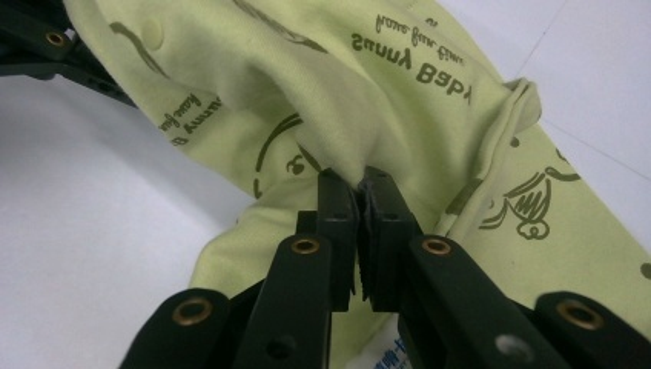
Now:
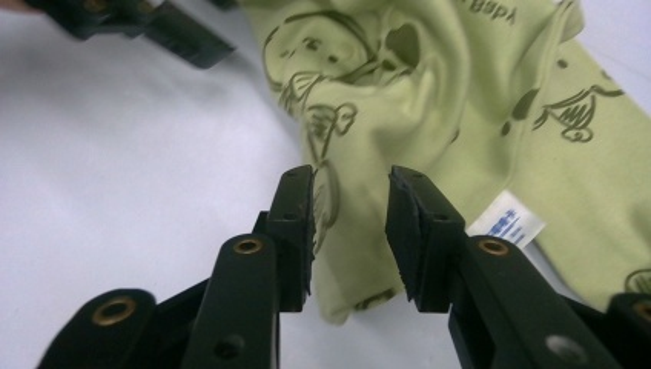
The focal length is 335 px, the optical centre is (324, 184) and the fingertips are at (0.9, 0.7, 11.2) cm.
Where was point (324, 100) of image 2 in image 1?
[203, 284]
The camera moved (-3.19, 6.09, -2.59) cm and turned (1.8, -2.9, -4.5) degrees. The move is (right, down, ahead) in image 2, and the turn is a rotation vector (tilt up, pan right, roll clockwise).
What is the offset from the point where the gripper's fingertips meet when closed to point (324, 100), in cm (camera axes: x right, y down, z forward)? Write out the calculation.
In image 1: (203, 284)
Lens distortion: small
With the camera's turn undone = (203, 284) rotated by (-1.8, 2.9, 4.5) degrees = (213, 285)
Disparity in y = 285 - 100 = 185 px
Pixels from centre = 285 - 184 = 101 px
Depth = (focal length * move down - pixels from centre * move ahead) / disparity = (335 * 6.09 - 101 * (-2.59)) / 185 = (2040.15 - (-261.59)) / 185 = 2301.74 / 185 = 12.4 cm
Right of the camera = (x - centre x) * depth / focal length = (324 - 324) * 12.4 / 335 = 0.0 cm
Down from the camera = (y - centre y) * depth / focal length = (100 - 184) * 12.4 / 335 = -3.1 cm
From the fingertips = (right, down, depth) - fingertips = (0.0, -3.1, 12.4) - (0.9, 0.7, 11.2) = (-0.9, -3.8, 1.2) cm
Would closing now pinch that exact spot? no
